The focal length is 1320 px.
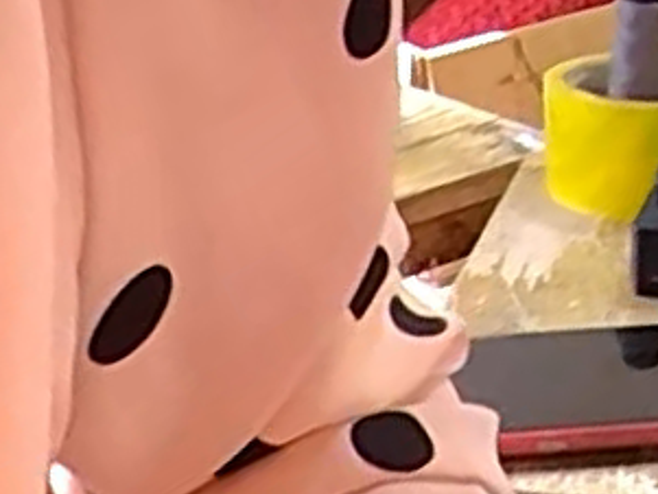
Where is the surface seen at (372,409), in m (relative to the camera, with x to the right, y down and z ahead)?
(0.009, 0.034, 0.275)

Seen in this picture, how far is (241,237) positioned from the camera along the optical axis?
22.7cm

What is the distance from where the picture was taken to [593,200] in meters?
0.63

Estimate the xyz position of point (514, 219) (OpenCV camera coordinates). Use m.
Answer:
(0.088, -0.013, 0.625)

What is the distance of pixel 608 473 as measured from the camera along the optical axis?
0.42 m

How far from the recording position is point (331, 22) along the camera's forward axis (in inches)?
8.70

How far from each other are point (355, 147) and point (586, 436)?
8.96 inches

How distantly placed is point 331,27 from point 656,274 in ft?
1.12

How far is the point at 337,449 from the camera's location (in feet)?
0.88

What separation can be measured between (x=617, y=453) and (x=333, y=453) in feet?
0.62

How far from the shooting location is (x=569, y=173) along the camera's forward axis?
644 millimetres

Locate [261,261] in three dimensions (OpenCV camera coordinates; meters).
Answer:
(-0.011, 0.002, 0.232)

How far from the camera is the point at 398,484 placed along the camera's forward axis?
26.4 cm

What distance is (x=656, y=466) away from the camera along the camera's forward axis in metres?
0.42

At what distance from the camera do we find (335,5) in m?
0.22

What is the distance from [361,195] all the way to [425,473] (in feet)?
0.21
